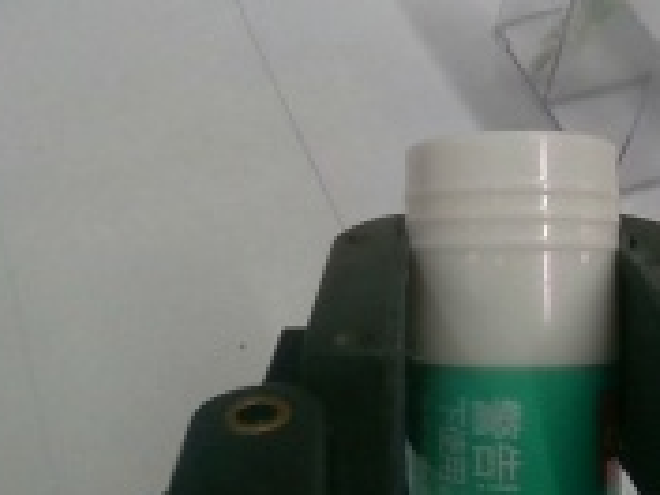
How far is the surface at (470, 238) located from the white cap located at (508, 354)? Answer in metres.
The distance from the surface at (470, 238) to the white cap located at (508, 354) is 0.013 metres.
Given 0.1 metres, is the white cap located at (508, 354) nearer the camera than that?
yep
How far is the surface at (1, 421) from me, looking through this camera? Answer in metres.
The camera is separated from the surface at (1, 421) by 0.216 metres.
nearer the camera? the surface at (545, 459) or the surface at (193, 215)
Of the surface at (545, 459) and the surface at (193, 215), nearest the camera position is the surface at (545, 459).
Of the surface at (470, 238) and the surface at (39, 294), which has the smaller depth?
Between the surface at (39, 294) and the surface at (470, 238), the nearer to the camera turns out to be the surface at (470, 238).
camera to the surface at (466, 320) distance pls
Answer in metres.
The camera sees the surface at (466, 320) at a depth of 0.088 metres.
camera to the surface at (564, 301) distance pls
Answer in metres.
Looking through the camera, the surface at (564, 301) is about 0.086 metres away.
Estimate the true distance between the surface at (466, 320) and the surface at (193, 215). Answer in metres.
Straight-line distance, the surface at (466, 320) to the surface at (193, 215): 0.172 metres.
